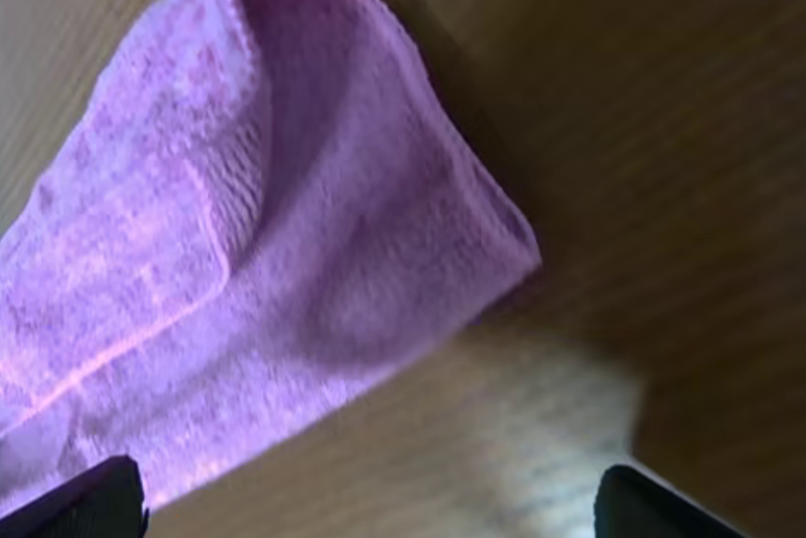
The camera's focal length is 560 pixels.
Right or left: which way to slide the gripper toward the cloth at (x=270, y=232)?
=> left
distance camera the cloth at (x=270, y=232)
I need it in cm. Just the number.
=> 14.3
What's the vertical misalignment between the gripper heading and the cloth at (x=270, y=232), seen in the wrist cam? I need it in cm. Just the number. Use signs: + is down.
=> -2.8
